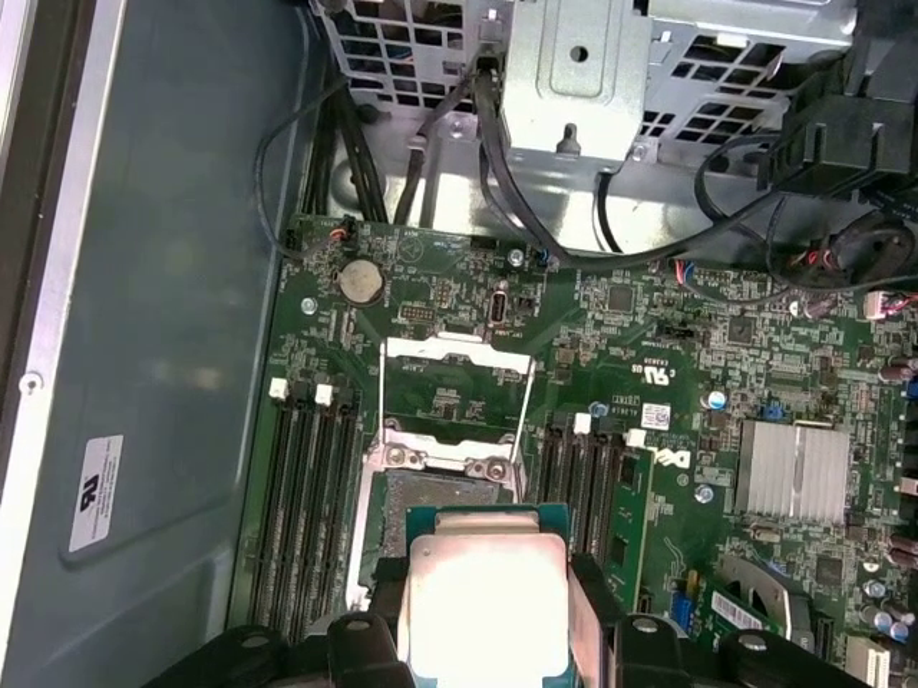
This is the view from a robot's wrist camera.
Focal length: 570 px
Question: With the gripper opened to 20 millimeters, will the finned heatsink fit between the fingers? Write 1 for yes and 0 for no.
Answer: 0

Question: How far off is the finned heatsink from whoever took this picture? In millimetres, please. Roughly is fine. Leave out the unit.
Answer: 252

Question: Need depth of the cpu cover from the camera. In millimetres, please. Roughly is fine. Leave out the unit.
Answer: 268

